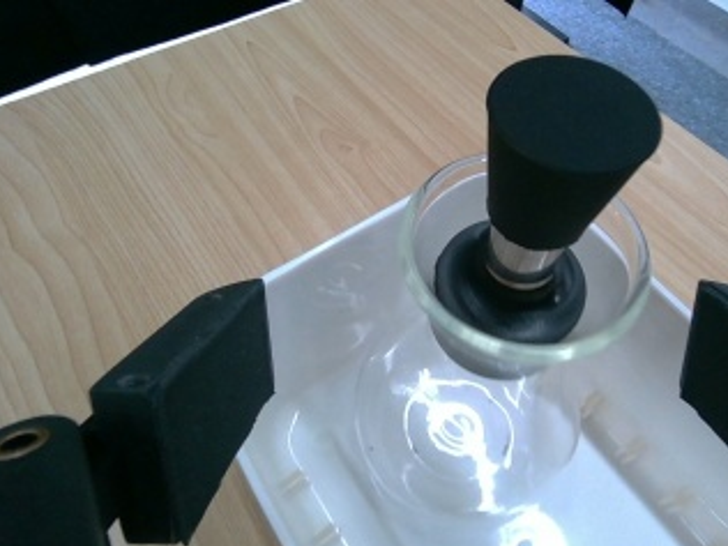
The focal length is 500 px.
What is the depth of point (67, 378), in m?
0.232
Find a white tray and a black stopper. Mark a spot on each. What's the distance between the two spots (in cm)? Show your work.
White tray: pixel (655, 489), depth ~ 21.2 cm
Black stopper: pixel (574, 120), depth ~ 7.2 cm
Difference across the image ~ 13.6 cm
Depth difference = 21.2 - 7.2 = 14.0 cm
Total distance = sqrt(difference across the image**2 + depth difference**2) = sqrt(13.6**2 + 14.0**2) = 19.5 cm
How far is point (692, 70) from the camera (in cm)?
137.3
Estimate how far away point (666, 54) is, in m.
1.409
